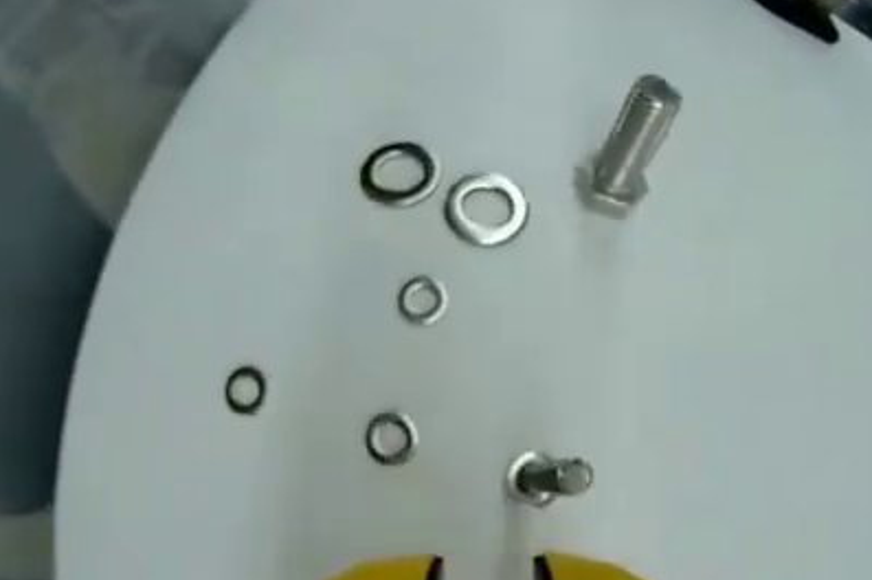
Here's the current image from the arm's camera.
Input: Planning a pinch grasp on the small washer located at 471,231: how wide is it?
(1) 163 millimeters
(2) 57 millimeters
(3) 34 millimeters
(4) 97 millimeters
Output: 3
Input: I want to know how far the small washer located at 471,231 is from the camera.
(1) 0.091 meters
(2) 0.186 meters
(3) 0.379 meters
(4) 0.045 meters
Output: 2
